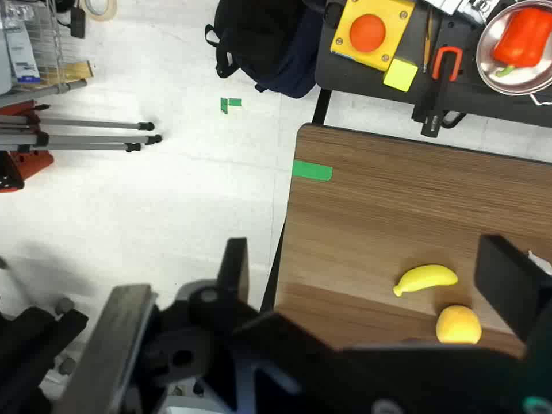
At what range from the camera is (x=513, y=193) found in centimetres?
59.7

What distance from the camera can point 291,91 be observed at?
1.063 m

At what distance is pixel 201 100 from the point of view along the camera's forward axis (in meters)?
1.458

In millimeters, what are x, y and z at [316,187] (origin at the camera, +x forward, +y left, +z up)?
(669, -65, 32)

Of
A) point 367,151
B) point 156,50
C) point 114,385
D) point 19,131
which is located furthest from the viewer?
point 156,50

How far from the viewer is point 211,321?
0.104 metres

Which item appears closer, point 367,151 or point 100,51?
point 367,151

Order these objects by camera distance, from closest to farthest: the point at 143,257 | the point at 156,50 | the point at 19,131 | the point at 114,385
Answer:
the point at 114,385 → the point at 19,131 → the point at 156,50 → the point at 143,257

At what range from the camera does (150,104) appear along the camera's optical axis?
151.1 cm

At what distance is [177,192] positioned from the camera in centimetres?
163.4

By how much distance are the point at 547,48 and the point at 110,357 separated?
0.593m

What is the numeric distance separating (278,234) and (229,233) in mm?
200

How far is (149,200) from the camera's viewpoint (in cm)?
168.6

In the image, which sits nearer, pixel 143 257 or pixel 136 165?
pixel 136 165

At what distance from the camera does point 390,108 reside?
4.353 feet

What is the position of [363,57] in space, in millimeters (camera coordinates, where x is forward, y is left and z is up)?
(561, -116, 200)

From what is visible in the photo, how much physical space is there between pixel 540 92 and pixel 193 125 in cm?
116.9

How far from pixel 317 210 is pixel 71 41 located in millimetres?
1250

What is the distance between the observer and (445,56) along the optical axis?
21.19 inches

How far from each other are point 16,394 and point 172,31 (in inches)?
54.22

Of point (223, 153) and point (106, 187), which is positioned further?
point (106, 187)

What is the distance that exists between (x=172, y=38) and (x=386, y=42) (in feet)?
3.378

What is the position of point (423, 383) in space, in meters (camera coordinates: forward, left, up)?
(0.082, -0.029, -0.035)
